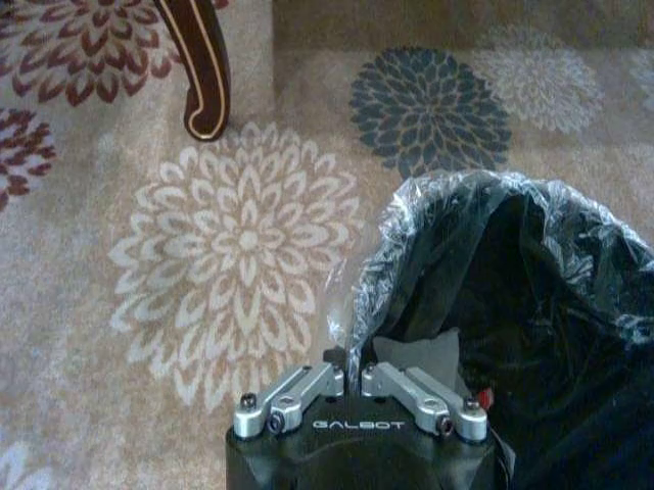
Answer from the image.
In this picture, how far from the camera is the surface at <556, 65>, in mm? That's 871 mm.
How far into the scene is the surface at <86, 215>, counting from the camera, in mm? The camera is 575 mm from the surface at <86, 215>.
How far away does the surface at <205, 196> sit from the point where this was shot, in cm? That's 61.2 cm.
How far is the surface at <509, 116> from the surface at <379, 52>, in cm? About 33.2 cm apart.
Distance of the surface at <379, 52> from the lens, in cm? Roughly 83.3 cm from the viewpoint.
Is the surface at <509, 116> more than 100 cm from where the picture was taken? nope
